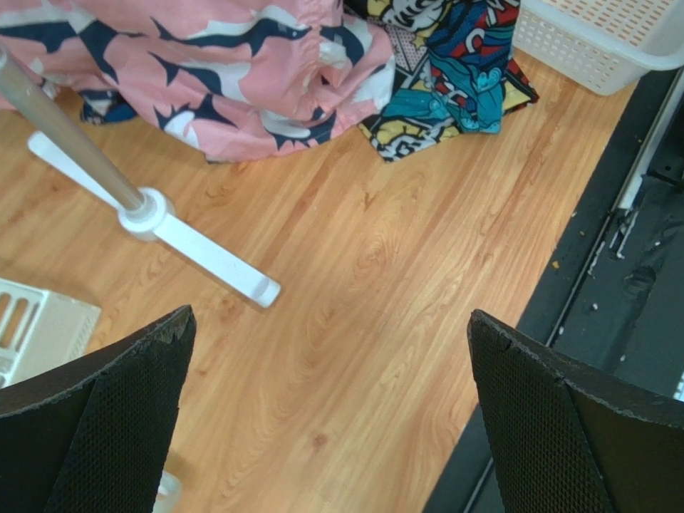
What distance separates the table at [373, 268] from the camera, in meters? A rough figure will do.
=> 0.51 meters from the camera.
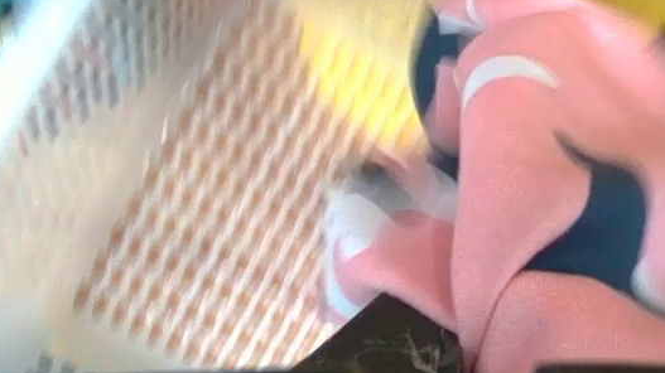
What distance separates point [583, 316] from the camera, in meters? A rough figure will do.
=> 0.10 meters from the camera.
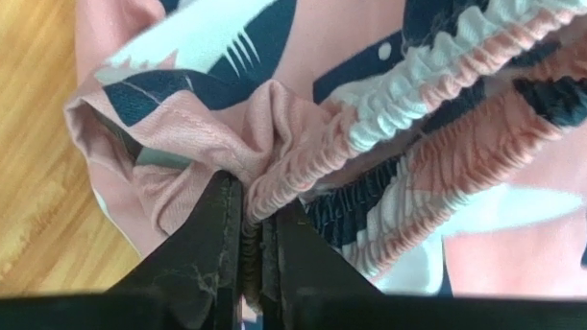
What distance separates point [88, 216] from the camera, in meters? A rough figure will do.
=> 0.23 meters from the camera.
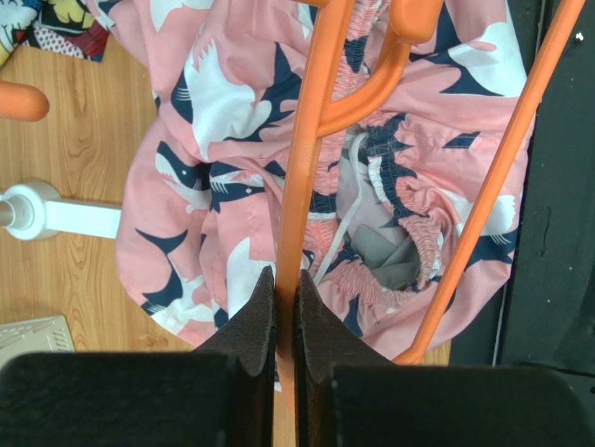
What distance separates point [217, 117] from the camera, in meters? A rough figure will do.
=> 0.27 meters from the camera.
